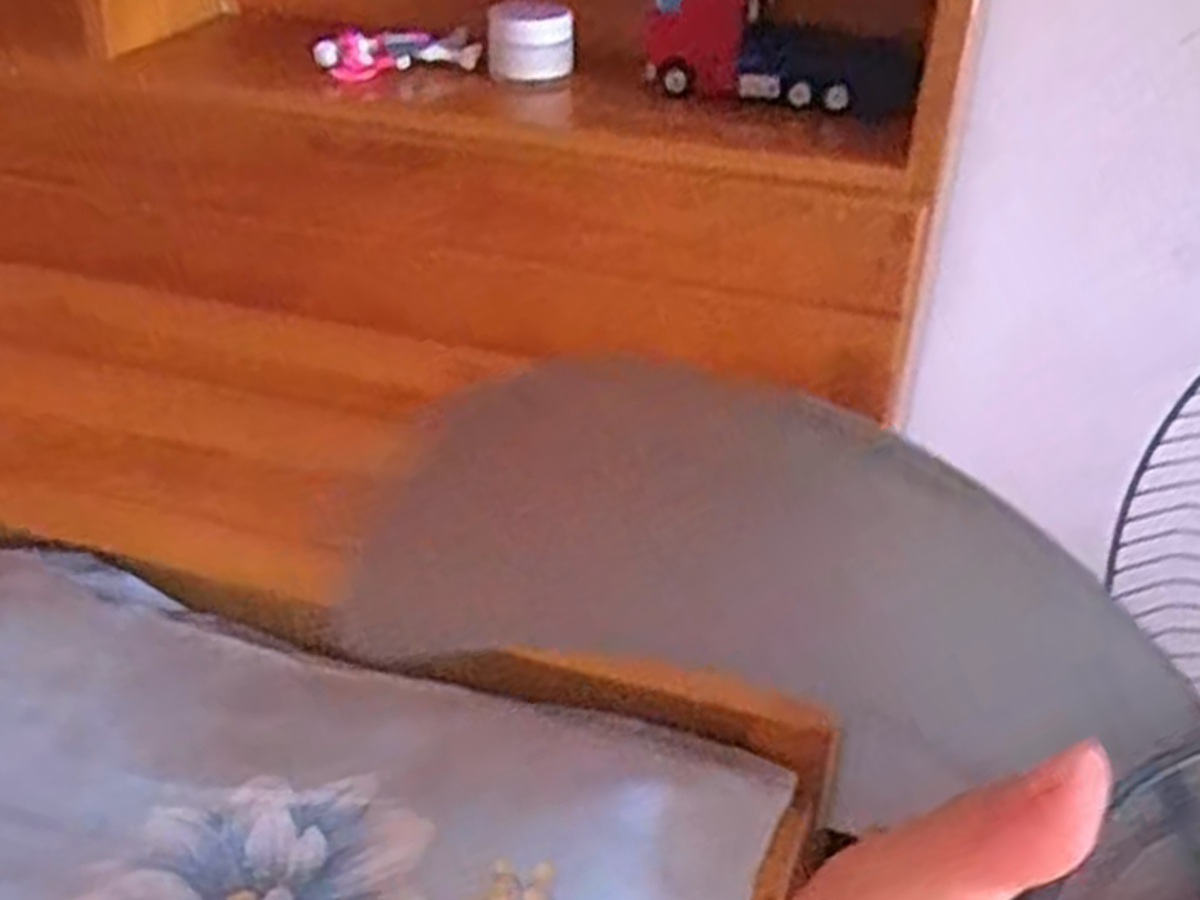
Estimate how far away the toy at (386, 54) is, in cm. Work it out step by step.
Endpoints: (311, 57), (483, 57)
True size ~ 11.2 cm
Apparent size = 483 - 311 = 172 px
Focal length ~ 1210 px
Distance = focal length * true size / apparent size = 1210 * 11.2 / 172 = 78.8 cm
